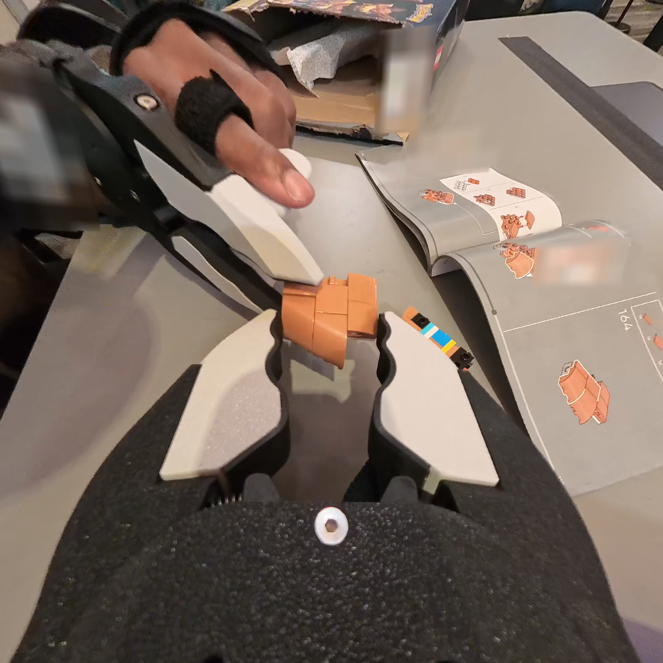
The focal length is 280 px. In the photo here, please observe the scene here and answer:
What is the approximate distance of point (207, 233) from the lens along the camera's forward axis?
157mm

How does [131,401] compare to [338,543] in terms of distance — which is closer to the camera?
[338,543]

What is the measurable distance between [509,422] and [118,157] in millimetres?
180

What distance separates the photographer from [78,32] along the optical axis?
11.41 inches

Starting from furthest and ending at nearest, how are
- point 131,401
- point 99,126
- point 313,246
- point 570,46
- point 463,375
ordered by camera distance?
1. point 570,46
2. point 313,246
3. point 131,401
4. point 99,126
5. point 463,375

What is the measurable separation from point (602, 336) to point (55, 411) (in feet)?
1.183

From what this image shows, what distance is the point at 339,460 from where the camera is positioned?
0.167 m

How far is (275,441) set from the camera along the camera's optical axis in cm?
7.1

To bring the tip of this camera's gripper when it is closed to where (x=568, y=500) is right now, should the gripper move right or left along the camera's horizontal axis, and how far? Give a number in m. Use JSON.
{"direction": "right", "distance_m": 0.050}

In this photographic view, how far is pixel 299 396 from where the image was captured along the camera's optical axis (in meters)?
0.187

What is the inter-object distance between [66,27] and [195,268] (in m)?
0.342

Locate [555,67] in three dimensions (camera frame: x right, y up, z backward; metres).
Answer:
(0.320, 0.376, -0.397)

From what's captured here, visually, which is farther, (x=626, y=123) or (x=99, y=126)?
(x=626, y=123)

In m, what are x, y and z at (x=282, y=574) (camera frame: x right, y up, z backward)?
(-0.008, -0.038, -0.044)

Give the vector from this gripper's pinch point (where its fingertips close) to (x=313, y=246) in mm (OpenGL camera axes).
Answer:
(-16, 69, -107)

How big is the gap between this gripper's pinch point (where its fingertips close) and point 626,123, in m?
0.454

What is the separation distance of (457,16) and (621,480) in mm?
539

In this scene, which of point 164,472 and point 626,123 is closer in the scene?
point 164,472

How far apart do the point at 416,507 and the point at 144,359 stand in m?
0.215

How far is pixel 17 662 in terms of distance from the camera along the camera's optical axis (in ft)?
0.127

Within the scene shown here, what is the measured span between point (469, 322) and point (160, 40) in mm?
234

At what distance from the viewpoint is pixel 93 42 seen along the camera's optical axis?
0.298 m

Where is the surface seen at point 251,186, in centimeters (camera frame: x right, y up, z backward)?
(-3.4, 6.2, -11.9)

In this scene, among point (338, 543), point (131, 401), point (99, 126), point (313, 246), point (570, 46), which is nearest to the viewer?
point (338, 543)

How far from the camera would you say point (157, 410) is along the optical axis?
0.076 meters

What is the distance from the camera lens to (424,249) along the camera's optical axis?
0.740 ft

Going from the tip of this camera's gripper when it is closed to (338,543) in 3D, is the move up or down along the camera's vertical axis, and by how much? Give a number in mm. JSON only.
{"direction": "down", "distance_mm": 45}
